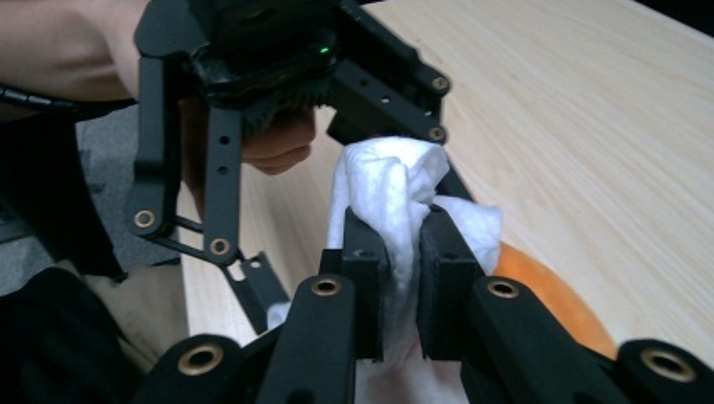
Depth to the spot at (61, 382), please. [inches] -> 9.0
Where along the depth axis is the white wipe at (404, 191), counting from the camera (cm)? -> 8.7
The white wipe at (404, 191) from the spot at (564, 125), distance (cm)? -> 30.9
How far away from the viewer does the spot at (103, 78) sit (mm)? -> 197
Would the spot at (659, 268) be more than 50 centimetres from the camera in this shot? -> no
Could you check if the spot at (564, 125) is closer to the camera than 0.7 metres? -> yes
